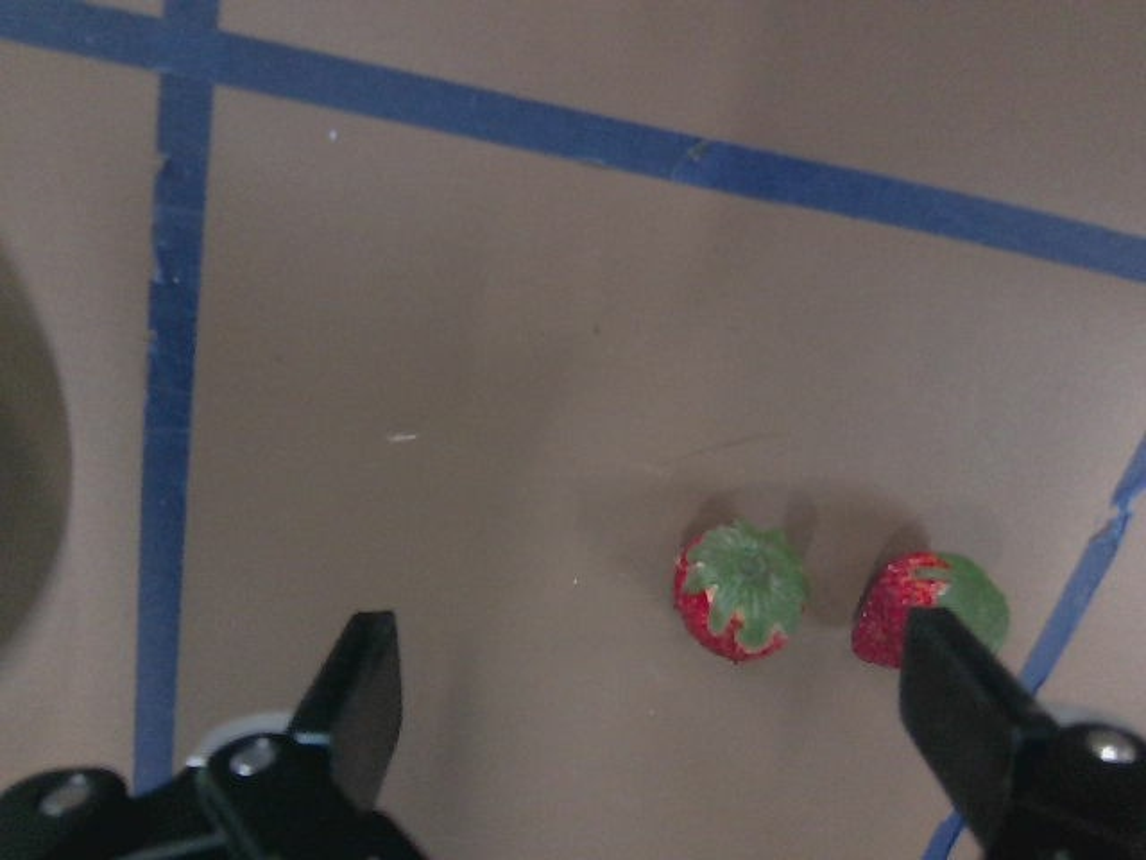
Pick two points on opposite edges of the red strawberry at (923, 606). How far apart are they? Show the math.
Physical size: about 3.5 cm
Endpoints: (856, 619), (1001, 593)
Size in the image = sqrt((1001 - 856)^2 + (619 - 593)^2) = 147 px
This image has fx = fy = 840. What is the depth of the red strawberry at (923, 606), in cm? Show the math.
Depth = focal length * physical size / size in the image = 840 * 3.5 / 147 = 20.0 cm
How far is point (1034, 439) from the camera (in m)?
0.211
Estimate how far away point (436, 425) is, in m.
0.192
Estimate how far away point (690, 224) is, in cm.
18.0
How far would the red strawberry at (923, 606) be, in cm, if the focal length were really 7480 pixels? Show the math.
Depth = focal length * physical size / size in the image = 7480 * 3.5 / 147 = 178.1 cm
